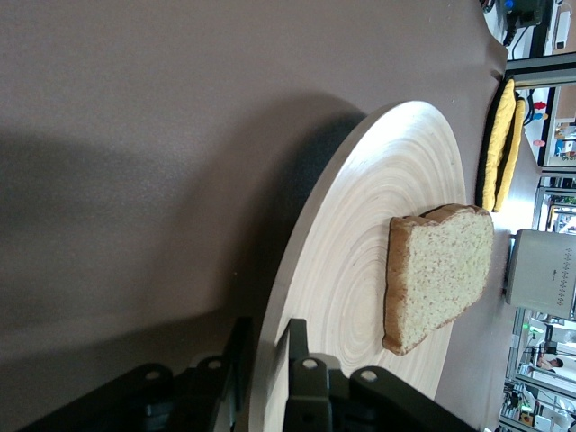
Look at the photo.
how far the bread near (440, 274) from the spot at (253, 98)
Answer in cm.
22.9cm
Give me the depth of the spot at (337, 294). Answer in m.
0.231m or so.
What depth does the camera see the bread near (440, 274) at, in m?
Somewhere near 0.307m.
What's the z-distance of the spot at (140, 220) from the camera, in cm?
Roughly 13.5cm.
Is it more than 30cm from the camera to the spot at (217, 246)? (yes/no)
no
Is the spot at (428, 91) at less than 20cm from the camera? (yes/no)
no
